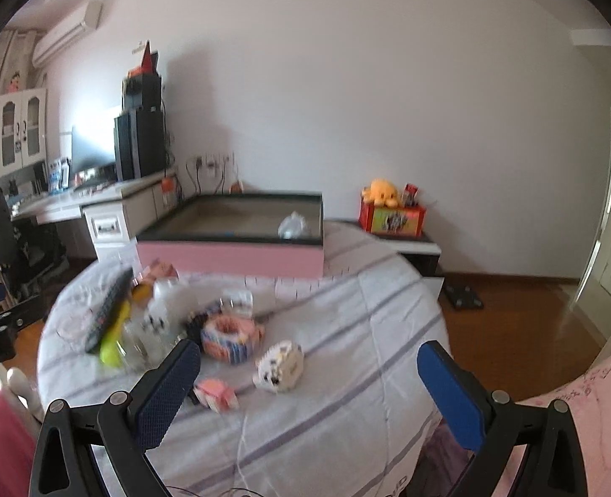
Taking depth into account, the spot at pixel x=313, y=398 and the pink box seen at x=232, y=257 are 211 mm apart.
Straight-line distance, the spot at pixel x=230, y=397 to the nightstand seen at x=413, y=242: 1232 mm.
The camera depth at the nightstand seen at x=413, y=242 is 1230 mm.
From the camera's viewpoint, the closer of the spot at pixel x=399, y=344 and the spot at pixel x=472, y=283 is the spot at pixel x=399, y=344.
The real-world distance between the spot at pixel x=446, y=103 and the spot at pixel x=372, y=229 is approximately 906 mm.
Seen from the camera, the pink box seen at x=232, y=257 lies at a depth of 329 mm.
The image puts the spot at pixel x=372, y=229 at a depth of 1303 mm.
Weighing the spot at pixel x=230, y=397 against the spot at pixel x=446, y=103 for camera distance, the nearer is the spot at pixel x=230, y=397.
